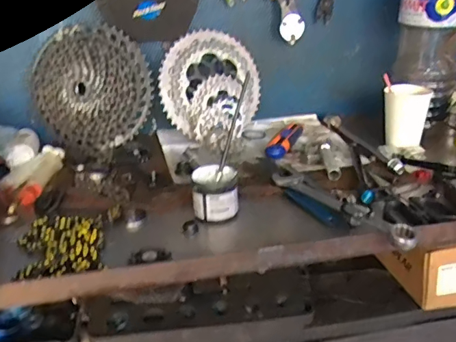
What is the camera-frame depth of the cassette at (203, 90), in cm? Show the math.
Edges: (213, 29), (213, 150)
Physical size parallel to the image plane ≈ 19.2 cm
Size in pixels = 150 − 29 = 121 px
Focal length ≈ 470 px
Distance = focal length × physical size ÷ size in pixels = 470 × 19.2 ÷ 121 = 74.6 cm
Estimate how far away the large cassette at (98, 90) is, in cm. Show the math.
Edges: (91, 24), (91, 157)
Physical size parallel to the image plane ≈ 20.1 cm
Size in pixels = 157 − 24 = 133 px
Distance = focal length × physical size ÷ size in pixels = 470 × 20.1 ÷ 133 = 71.0 cm
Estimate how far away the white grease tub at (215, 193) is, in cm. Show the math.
Edges: (215, 164), (215, 222)
Physical size parallel to the image plane ≈ 6.8 cm
Size in pixels = 222 − 164 = 58 px
Distance = focal length × physical size ÷ size in pixels = 470 × 6.8 ÷ 58 = 55.1 cm
